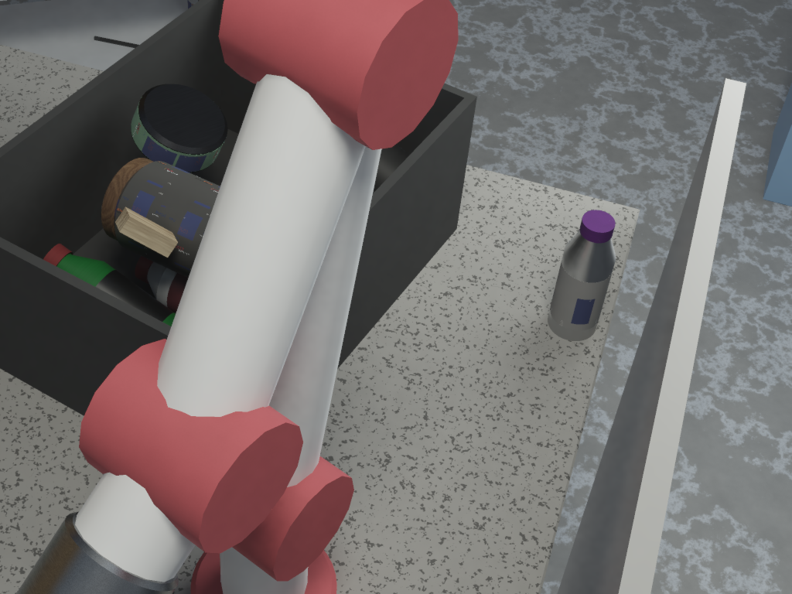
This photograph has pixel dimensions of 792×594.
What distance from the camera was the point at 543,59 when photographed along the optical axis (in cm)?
289.6

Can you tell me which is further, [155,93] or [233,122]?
[233,122]

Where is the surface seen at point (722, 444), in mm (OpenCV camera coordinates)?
(562, 253, 2149)

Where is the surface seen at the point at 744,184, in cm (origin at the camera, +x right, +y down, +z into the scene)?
(73.5, -23.8, 263.7)

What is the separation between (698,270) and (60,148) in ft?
1.878

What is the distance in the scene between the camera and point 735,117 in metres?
1.167

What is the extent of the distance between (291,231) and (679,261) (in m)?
0.583

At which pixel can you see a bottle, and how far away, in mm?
(583,278), 1136 mm

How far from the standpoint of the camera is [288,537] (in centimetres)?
81.6

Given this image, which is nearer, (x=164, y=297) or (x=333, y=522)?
(x=333, y=522)

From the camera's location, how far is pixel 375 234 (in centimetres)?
108.7

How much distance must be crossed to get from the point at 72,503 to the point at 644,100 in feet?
6.763

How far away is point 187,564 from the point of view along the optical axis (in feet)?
3.269

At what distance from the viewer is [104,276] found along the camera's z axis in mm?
1103

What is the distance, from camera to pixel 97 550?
678 mm

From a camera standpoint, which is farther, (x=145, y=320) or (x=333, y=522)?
(x=145, y=320)

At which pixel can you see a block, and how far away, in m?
(146, 232), 1.039 m

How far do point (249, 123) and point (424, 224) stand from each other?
55.9 cm

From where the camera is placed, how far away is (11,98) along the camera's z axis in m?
1.383
